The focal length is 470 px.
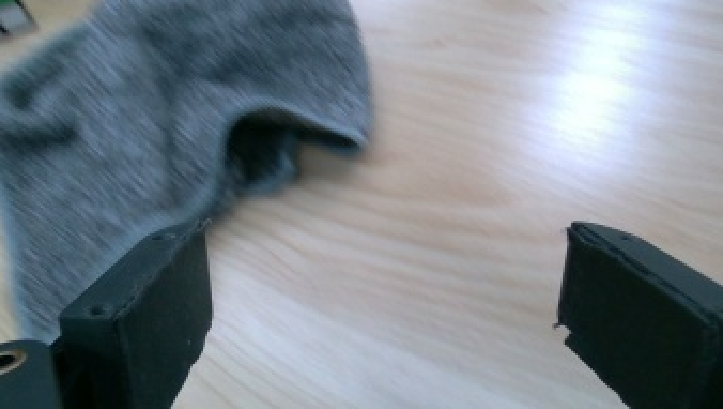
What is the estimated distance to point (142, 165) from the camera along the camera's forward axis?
0.182 m

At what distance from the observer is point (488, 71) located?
25.7cm

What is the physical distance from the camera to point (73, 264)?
17.1 cm

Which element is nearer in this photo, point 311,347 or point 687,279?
point 687,279

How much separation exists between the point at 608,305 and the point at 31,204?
0.672 ft

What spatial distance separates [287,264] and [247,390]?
0.160 ft

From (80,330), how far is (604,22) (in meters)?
0.318

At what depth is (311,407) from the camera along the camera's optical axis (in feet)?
0.470

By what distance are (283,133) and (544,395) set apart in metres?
0.146

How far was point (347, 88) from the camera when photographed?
0.714 feet

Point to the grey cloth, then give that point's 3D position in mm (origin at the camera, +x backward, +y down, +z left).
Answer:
[150, 112], at (-192, -38, 88)

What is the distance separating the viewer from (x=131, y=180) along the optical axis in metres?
0.180

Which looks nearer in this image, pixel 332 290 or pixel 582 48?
pixel 332 290

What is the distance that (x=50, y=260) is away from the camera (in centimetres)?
17.2

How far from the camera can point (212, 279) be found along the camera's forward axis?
6.82 inches

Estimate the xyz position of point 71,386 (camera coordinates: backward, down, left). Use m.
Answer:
(-0.059, 0.024, 0.039)

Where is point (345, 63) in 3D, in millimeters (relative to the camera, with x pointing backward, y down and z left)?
(-220, -66, 8)

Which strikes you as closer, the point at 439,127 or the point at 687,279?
the point at 687,279
